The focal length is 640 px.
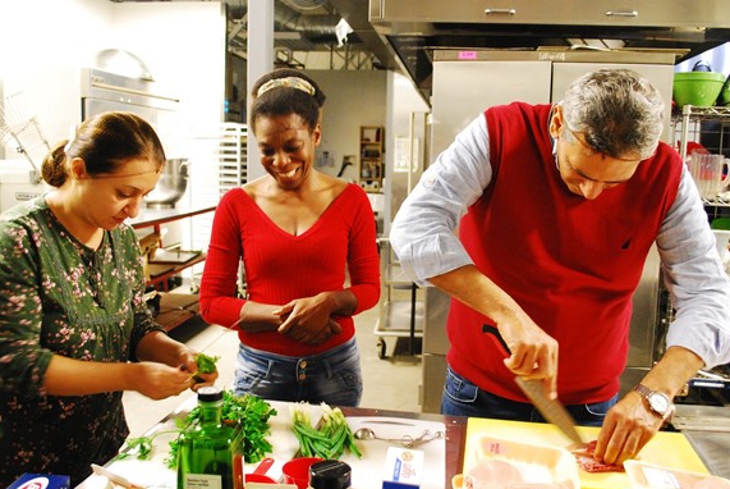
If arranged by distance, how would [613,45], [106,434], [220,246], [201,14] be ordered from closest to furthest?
1. [106,434]
2. [220,246]
3. [613,45]
4. [201,14]

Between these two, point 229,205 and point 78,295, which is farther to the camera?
point 229,205

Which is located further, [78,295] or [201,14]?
[201,14]

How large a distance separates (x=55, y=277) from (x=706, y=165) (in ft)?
9.75

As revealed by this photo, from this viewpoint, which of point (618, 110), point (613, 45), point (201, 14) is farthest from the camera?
point (201, 14)

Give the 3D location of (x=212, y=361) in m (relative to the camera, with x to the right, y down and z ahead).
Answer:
(-0.33, 0.25, 1.40)

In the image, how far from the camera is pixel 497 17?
2.74 metres

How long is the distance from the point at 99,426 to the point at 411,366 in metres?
3.87

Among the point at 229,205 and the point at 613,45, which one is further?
the point at 613,45

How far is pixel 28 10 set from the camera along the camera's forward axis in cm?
624

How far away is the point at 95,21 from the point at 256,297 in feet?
22.0

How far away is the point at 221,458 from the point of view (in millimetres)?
1037

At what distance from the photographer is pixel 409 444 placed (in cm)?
145

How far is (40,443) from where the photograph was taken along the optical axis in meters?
1.45

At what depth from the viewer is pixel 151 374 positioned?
1368mm

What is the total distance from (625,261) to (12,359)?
143 centimetres

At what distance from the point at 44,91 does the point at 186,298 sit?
2.39m

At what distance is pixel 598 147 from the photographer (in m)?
1.35

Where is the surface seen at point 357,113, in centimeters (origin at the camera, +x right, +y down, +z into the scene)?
(-13, -231, 1129)

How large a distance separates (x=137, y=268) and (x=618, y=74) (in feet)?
4.23

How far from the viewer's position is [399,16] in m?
2.72

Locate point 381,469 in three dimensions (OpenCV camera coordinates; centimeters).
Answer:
(4, 47, 135)

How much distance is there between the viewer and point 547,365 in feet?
4.32
